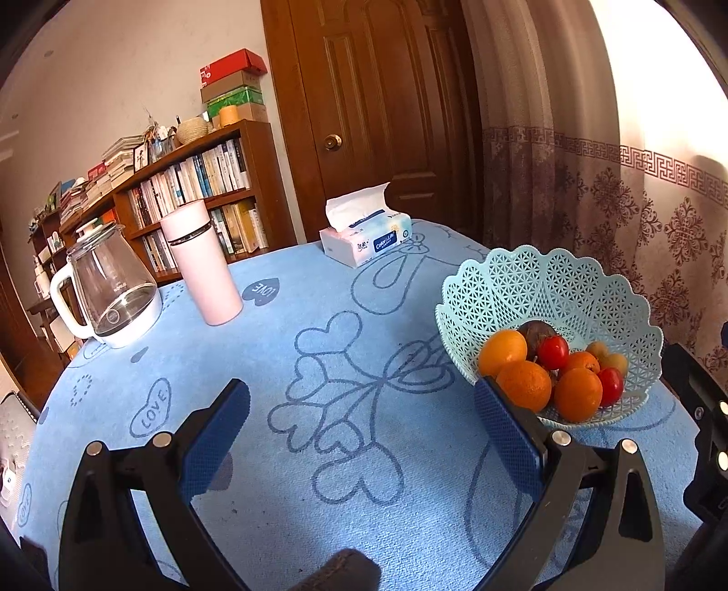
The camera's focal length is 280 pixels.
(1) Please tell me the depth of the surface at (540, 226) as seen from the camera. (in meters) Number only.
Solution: 0.680
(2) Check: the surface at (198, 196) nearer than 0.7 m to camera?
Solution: nope
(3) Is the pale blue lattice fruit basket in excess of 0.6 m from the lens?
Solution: nope
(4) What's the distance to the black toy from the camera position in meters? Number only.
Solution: not in the image
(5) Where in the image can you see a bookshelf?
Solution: (182, 182)
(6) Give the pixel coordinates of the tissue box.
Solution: (364, 241)
